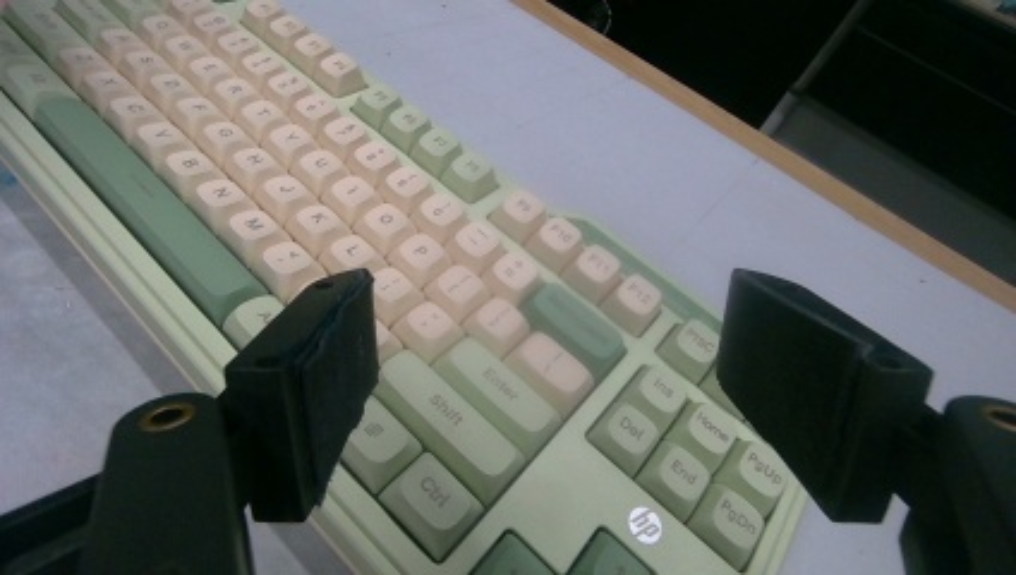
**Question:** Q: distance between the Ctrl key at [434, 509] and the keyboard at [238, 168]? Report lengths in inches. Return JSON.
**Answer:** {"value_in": 5.6}

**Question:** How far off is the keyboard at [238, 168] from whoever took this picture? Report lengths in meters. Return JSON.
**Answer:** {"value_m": 0.191}

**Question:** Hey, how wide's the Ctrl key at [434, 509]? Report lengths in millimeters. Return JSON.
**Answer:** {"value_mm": 16}

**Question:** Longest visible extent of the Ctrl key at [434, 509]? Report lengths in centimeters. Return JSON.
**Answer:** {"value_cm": 2.2}

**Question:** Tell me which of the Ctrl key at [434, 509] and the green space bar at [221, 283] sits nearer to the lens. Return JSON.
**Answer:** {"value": "Ctrl key"}

